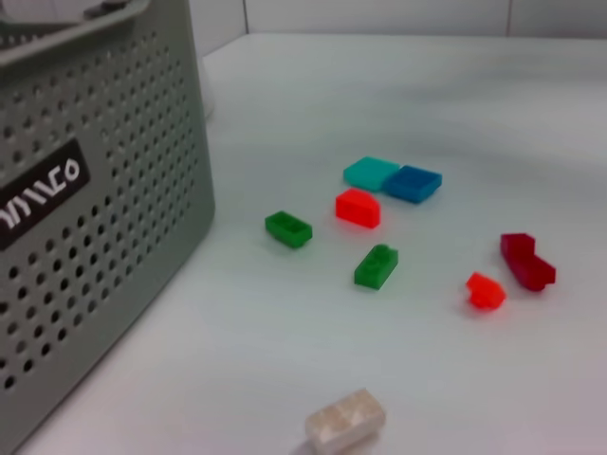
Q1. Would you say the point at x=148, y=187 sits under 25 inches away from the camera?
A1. Yes.

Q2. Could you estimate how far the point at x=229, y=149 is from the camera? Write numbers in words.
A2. Twenty-one inches.

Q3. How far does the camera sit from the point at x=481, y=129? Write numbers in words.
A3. Twenty-one inches.

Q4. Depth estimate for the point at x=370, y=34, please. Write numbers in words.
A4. Thirty-four inches.

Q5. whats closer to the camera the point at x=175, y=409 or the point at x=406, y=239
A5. The point at x=175, y=409.

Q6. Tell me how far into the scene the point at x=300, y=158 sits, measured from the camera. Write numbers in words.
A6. Twenty inches.

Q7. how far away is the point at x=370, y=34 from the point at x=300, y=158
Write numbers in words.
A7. Seventeen inches.

